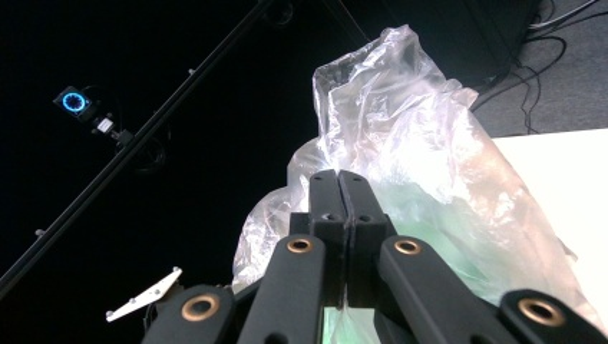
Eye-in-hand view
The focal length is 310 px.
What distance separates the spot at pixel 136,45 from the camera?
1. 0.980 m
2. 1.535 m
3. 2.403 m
1

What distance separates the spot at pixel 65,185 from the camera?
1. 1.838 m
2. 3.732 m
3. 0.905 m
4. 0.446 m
3

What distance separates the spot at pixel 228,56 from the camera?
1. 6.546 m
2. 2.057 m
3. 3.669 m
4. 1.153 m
4

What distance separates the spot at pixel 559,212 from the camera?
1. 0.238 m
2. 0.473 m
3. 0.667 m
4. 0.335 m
4

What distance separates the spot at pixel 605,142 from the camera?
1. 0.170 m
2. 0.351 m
2

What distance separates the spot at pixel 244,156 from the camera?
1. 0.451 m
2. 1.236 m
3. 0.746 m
2

